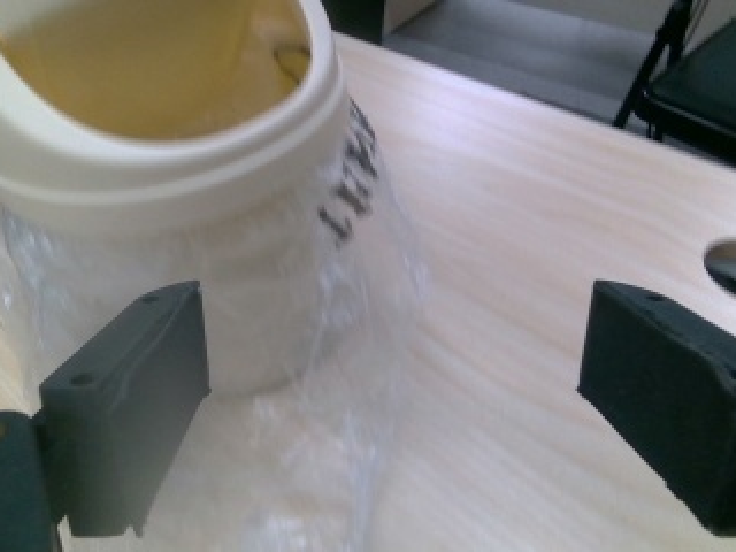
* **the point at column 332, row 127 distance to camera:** 17.4 cm
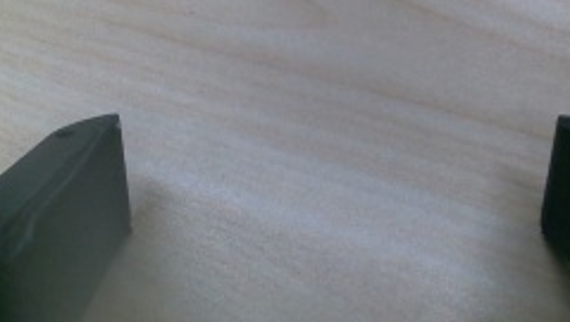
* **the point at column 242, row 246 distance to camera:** 10.3 cm
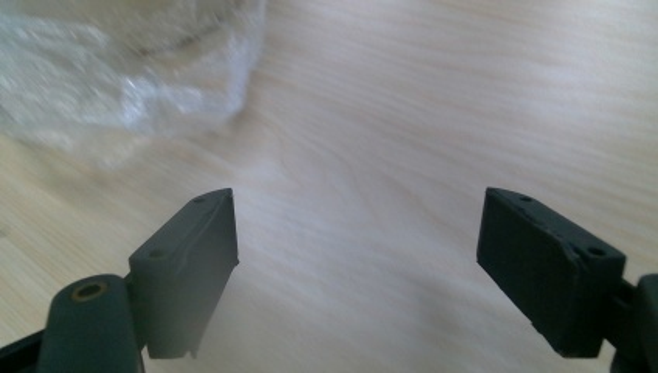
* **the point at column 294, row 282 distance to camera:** 13.4 cm
